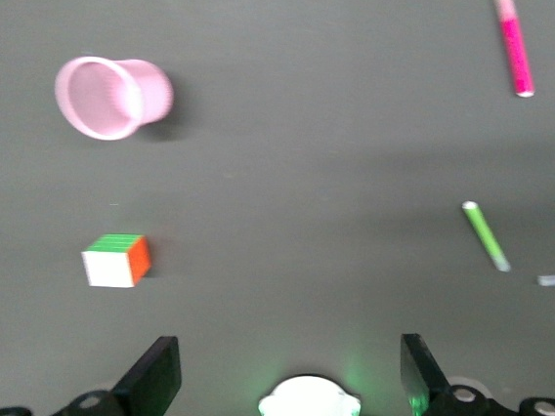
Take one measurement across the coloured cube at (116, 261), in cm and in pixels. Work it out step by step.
Real size ≈ 8.1 cm
Edges: (116, 234), (116, 286)
Apparent size = 286 - 234 = 52 px
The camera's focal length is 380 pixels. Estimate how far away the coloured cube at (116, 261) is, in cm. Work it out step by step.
Depth = focal length * real size / apparent size = 380 * 8.1 / 52 = 59.2 cm
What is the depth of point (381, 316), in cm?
64.3
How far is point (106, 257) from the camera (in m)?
0.55
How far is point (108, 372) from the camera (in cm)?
72.6
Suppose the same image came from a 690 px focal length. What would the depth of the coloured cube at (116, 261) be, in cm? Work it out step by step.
Depth = focal length * real size / apparent size = 690 * 8.1 / 52 = 107.5 cm
